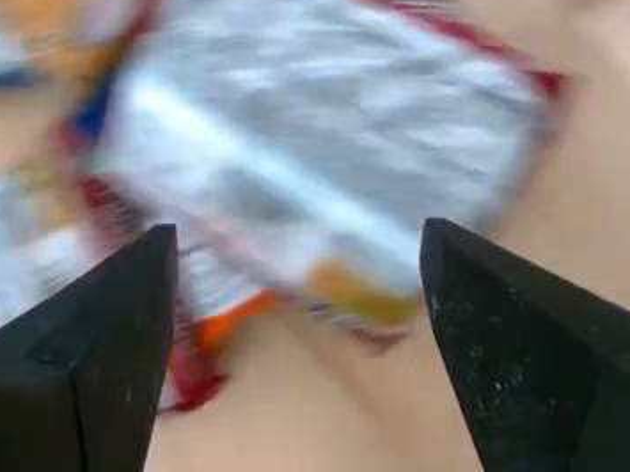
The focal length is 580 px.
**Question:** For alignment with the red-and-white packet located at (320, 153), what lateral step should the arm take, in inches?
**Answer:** Should be 0.6 inches to the right.

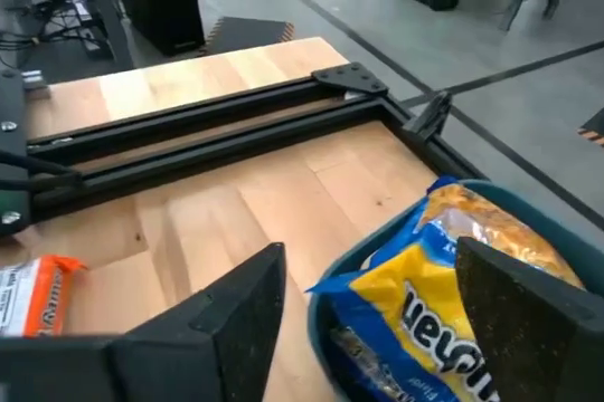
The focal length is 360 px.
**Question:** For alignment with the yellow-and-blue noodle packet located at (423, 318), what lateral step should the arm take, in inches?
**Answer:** Should be 0.9 inches to the right.

